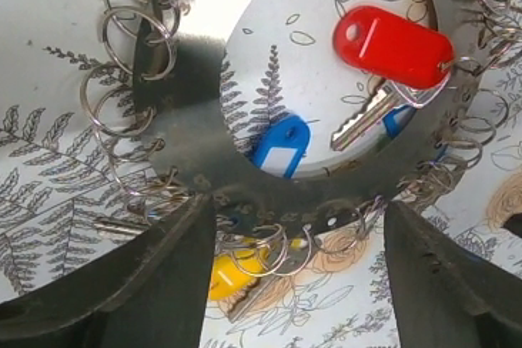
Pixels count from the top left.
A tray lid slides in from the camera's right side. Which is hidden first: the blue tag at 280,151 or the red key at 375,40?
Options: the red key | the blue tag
the red key
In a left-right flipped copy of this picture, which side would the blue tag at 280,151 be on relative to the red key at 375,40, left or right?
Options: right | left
right
